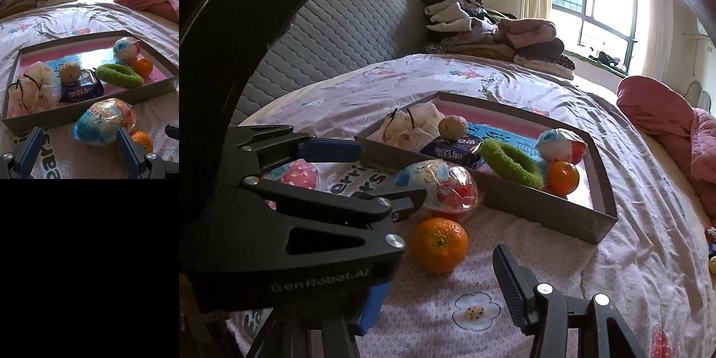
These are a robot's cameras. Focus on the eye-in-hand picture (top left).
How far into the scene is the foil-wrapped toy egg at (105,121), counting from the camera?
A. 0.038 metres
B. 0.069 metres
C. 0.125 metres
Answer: C.
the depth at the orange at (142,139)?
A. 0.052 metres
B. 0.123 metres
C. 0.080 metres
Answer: B.
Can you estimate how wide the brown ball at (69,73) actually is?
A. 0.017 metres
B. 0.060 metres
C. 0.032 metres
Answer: C.
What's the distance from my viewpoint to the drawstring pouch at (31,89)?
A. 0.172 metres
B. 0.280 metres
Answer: A.
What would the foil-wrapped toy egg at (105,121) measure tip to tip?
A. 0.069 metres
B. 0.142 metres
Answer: A.
